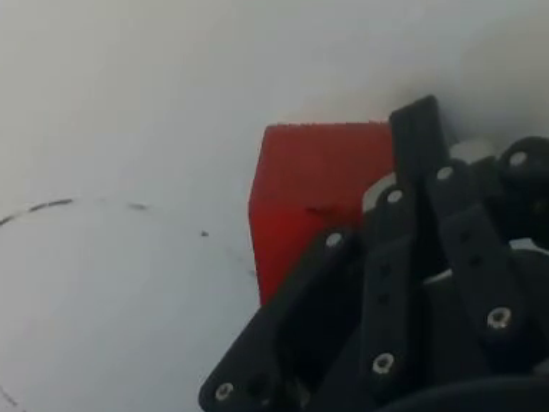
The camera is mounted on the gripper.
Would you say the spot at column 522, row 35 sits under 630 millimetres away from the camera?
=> Yep
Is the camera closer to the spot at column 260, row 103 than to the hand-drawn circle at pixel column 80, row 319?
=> Yep
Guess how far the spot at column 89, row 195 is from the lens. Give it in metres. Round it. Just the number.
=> 0.32
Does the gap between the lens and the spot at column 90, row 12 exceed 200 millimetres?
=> Yep
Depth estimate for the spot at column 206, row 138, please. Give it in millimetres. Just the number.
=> 297
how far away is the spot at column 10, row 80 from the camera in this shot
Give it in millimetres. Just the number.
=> 293
